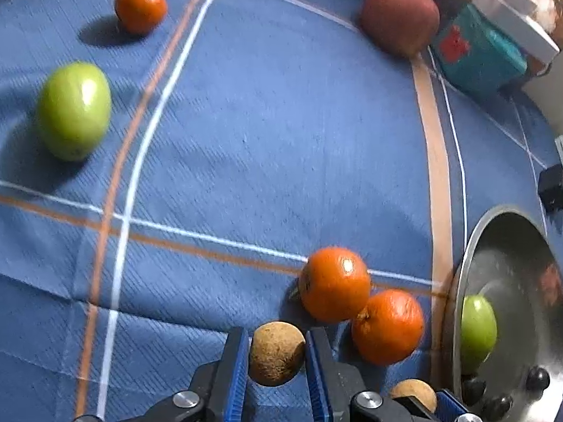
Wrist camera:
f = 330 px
> Would a 2 cm slot accommodate the small orange near (335,278) widthwise? Return a boolean.
False
> Please estimate how far the small orange near (335,278) lies from the metal bowl near (510,266). No need to be exact.
I get 23 cm.
